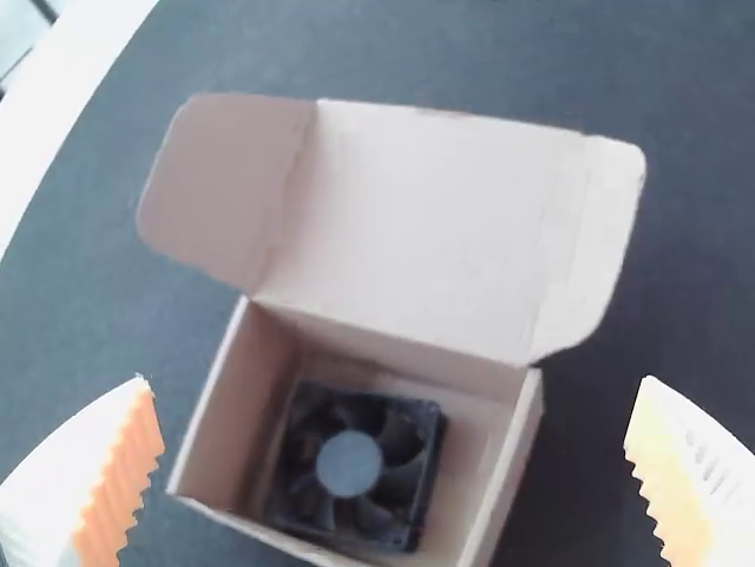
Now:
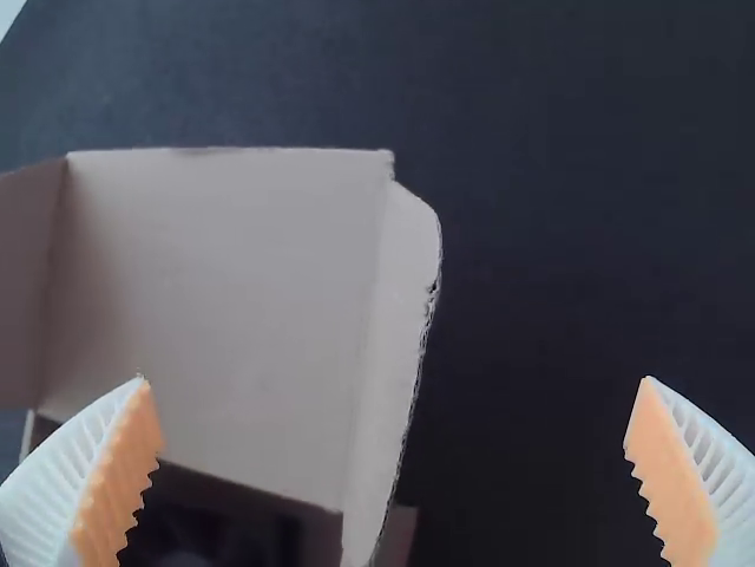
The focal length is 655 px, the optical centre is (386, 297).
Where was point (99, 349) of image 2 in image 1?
[330, 245]
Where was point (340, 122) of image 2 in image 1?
hidden
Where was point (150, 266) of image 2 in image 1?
[383, 189]
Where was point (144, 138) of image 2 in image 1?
hidden
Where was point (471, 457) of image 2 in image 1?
[584, 371]
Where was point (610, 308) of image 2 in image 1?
[685, 276]
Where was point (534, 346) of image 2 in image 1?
[632, 296]
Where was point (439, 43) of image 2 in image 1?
[568, 74]
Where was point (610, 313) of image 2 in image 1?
[685, 279]
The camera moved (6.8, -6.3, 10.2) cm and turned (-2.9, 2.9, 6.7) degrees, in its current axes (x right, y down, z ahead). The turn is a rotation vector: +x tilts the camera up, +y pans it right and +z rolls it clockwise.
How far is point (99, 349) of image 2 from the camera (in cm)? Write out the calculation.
In image 1: (330, 245)
Lens distortion: too large to triangulate
Estimated depth ~ 24.9 cm
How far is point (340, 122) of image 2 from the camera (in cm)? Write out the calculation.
In image 1: hidden, so can't triangulate
Estimated depth ~ 38.4 cm
